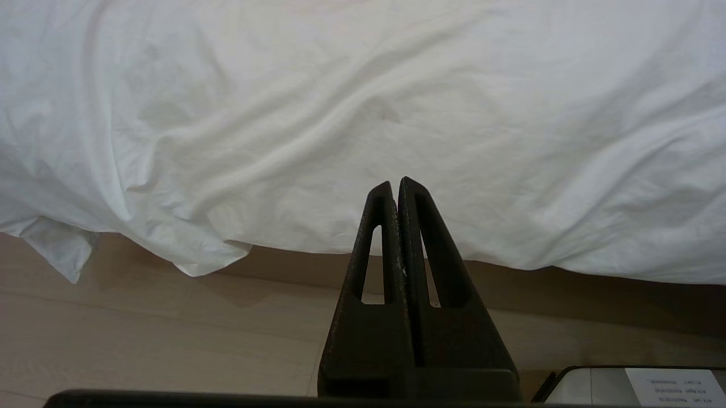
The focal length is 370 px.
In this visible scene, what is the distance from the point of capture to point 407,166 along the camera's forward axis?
386 mm

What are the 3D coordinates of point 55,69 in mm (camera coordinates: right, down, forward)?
(-377, -171, 454)

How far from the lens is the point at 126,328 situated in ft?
2.70

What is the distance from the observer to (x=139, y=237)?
49.3cm

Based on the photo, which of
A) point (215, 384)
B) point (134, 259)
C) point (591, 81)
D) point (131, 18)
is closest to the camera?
point (591, 81)

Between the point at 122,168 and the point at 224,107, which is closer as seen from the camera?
the point at 224,107

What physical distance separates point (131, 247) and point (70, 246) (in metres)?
0.25

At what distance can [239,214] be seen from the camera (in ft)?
1.49

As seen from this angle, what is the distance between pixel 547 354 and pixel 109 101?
2.686 ft

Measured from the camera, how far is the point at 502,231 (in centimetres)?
38.5

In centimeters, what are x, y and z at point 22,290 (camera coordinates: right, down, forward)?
(-84.1, 20.2, 91.4)

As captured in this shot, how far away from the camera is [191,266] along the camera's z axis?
0.52 meters

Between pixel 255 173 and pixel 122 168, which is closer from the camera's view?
pixel 255 173

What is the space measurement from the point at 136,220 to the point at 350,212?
0.27 m

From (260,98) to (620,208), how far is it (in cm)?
37.6

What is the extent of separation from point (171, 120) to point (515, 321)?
709 mm

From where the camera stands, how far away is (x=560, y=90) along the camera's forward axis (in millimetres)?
336

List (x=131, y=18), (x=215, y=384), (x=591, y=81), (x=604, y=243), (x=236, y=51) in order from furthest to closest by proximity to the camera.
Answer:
1. (x=215, y=384)
2. (x=131, y=18)
3. (x=236, y=51)
4. (x=604, y=243)
5. (x=591, y=81)

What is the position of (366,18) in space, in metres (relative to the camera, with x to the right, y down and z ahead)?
(0.002, -0.197, 0.384)

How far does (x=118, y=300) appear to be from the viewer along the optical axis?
87.2cm

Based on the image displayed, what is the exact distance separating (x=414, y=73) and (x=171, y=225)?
1.180ft

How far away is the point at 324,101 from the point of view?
0.39m

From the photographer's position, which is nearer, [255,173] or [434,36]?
[434,36]
